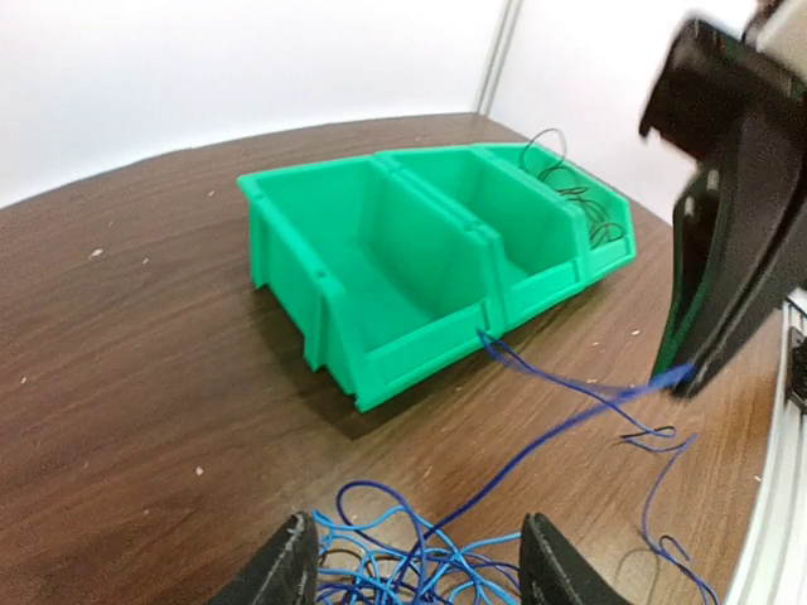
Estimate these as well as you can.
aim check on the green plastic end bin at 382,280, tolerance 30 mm no
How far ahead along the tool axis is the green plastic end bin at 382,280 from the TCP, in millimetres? 262 mm
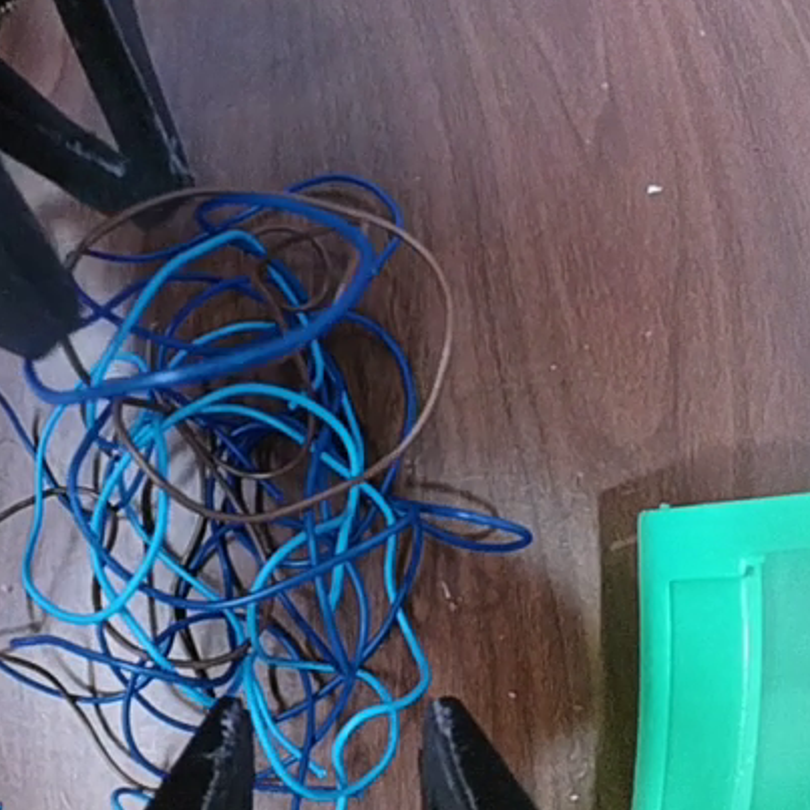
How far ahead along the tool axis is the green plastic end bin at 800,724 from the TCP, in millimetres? 26 mm
